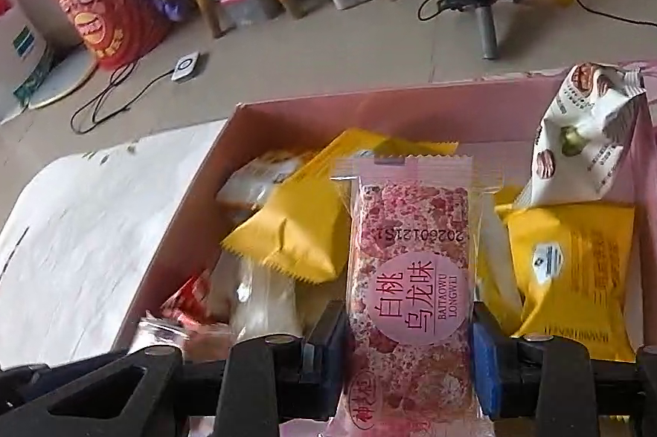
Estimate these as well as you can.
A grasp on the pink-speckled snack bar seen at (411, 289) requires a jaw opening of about 2.8 centimetres.
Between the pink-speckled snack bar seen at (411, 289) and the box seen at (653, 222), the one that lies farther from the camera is the box.
